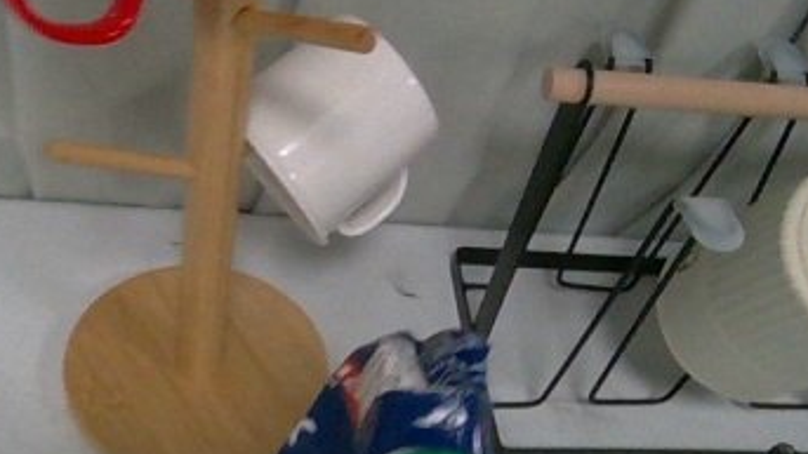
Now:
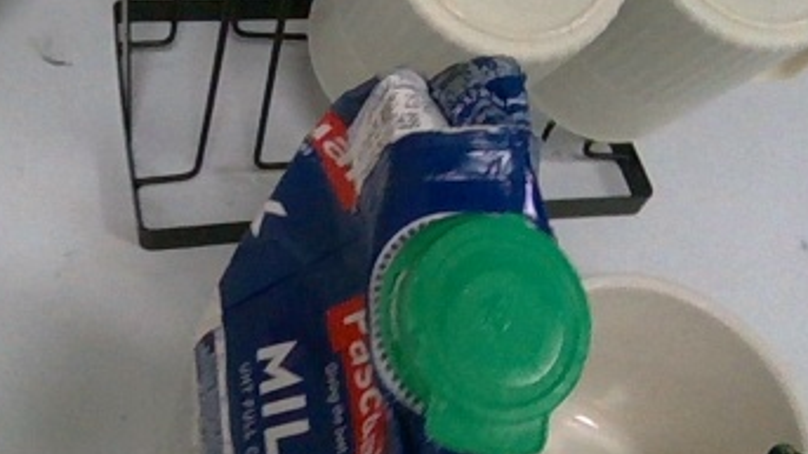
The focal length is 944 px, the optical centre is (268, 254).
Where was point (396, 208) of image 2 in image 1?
moved
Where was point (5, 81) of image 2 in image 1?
[370, 307]
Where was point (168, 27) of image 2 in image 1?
[509, 272]
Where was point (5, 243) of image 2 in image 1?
hidden
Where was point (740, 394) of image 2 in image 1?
out of view
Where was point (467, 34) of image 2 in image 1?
out of view
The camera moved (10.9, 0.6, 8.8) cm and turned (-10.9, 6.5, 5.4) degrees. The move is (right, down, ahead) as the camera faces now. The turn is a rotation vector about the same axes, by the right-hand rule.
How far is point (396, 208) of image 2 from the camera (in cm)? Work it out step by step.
Match in image 1: it moved, so can't triangulate
Depth: about 15.1 cm
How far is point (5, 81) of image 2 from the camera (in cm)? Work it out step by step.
Match in image 1: (370, 307)
Lens distortion: small
Corrected for the turn = (370, 307) rotated by (10.9, -6.5, -5.4) degrees = (259, 122)
Disparity in x = 259 - 5 = 254 px
Pixels from centre = 259 - 268 = -9 px
Depth = (focal length * move right - pixels from centre * move ahead) / disparity = (944 * 10.9 - (-9) * 8.8) / 254 = (10289.6 - (-79.2)) / 254 = 10368.8 / 254 = 40.8 cm
